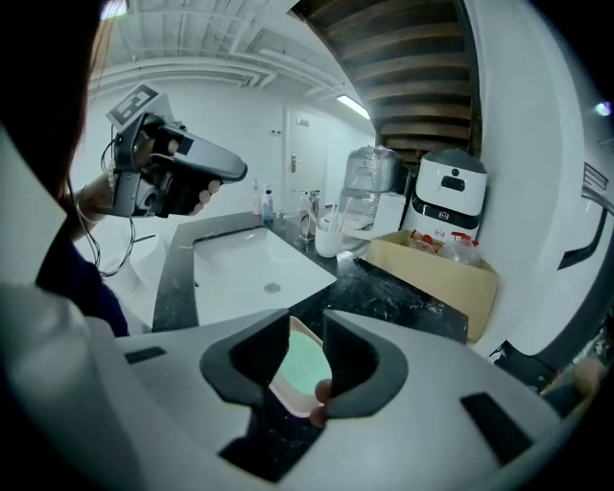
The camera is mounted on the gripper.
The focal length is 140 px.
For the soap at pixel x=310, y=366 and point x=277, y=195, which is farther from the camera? Point x=277, y=195.
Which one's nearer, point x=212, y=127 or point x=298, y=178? Point x=212, y=127.
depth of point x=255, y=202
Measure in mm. 731 millimetres.
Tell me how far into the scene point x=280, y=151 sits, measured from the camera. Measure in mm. 2235 millimetres.
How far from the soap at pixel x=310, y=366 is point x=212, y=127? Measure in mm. 2541 millimetres.
